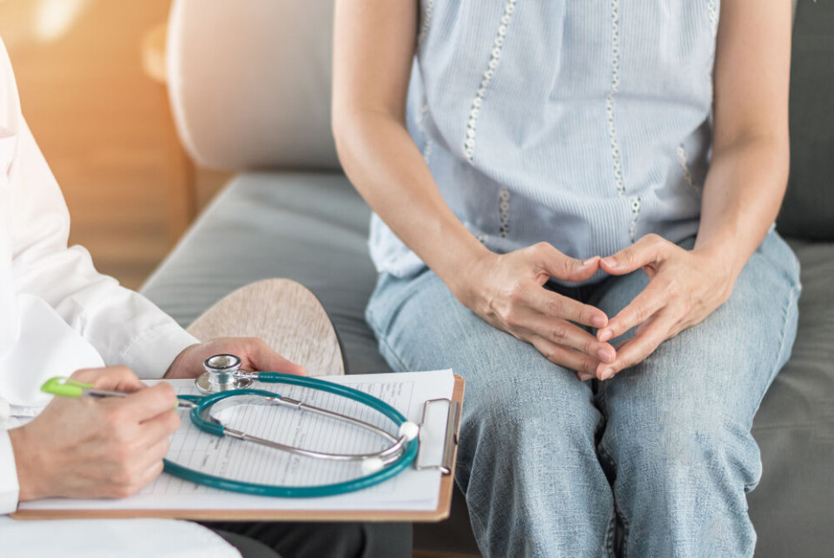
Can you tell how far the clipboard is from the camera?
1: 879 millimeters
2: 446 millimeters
1: 879 millimeters
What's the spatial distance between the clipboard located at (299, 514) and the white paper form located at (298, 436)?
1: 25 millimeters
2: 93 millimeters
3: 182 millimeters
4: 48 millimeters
2: 93 millimeters
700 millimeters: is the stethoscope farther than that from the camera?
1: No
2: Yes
2: Yes
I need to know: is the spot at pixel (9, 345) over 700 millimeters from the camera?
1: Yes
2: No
1: Yes
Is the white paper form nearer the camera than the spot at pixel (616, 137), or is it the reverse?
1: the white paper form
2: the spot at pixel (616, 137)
1: the white paper form
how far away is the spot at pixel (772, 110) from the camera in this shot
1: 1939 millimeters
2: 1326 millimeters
2: 1326 millimeters
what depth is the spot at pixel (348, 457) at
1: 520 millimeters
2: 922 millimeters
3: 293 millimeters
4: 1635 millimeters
2: 922 millimeters
